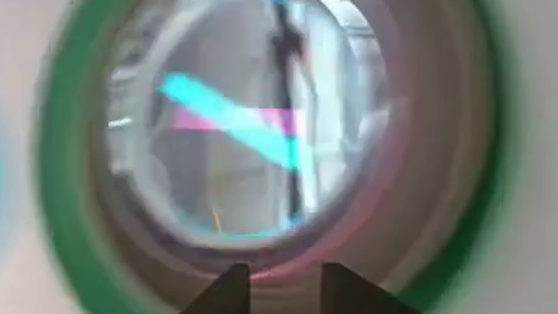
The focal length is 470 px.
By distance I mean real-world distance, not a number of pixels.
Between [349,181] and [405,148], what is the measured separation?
1.04 inches

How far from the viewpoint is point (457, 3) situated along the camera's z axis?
0.194 meters

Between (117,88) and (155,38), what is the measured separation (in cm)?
3.5

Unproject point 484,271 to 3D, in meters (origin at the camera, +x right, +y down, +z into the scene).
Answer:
(0.092, 0.052, 0.213)

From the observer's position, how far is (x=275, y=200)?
218mm

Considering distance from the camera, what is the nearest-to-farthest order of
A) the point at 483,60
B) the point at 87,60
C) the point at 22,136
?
the point at 483,60 < the point at 87,60 < the point at 22,136

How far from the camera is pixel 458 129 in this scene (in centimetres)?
19.0

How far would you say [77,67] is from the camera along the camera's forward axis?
264mm

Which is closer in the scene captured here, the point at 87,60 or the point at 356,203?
the point at 356,203

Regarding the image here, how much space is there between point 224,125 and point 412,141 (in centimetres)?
9.3

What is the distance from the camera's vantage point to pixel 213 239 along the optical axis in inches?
8.74

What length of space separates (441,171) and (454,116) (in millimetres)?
22

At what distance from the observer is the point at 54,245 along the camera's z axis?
0.885 feet

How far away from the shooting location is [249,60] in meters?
0.239

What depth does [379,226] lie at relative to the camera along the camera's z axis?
0.626 feet

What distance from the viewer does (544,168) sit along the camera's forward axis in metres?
0.211

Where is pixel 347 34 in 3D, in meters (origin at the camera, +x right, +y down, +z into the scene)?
(0.030, -0.055, 0.219)

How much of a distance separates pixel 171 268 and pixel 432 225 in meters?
0.121

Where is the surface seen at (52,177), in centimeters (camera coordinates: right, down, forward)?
(-13.4, 1.2, 26.6)

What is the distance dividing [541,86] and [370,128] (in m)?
0.078

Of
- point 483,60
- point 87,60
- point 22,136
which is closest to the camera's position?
point 483,60

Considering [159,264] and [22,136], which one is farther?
[22,136]

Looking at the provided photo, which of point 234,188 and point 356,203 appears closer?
point 356,203
